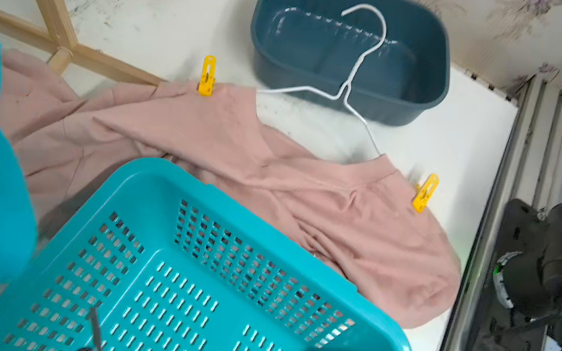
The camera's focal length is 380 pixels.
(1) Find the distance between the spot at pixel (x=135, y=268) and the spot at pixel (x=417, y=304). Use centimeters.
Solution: 27.4 cm
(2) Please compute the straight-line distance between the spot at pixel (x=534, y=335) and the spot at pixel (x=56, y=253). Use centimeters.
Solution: 45.7 cm
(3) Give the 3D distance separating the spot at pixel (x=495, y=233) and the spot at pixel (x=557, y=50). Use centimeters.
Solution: 28.3 cm
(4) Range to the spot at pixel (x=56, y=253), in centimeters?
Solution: 27.1 cm
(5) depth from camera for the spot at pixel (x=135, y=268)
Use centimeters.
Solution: 36.3 cm
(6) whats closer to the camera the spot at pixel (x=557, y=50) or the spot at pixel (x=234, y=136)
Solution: The spot at pixel (x=234, y=136)
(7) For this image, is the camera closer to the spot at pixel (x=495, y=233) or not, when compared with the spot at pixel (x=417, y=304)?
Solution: No
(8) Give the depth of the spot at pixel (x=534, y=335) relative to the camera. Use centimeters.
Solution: 40.9 cm
